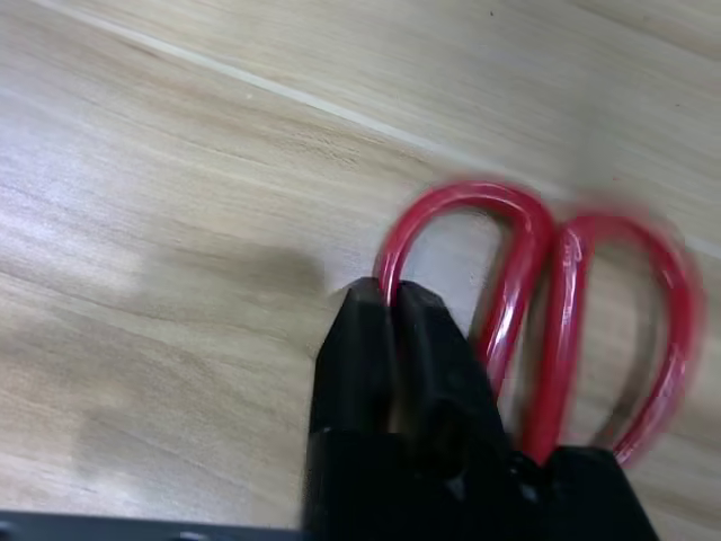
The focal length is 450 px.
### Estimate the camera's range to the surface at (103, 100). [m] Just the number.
0.122

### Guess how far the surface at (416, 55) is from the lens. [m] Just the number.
0.126

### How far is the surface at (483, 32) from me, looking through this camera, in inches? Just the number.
5.0

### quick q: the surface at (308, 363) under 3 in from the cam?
No

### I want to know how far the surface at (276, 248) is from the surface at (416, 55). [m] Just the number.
0.067

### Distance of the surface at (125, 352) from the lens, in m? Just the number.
0.113

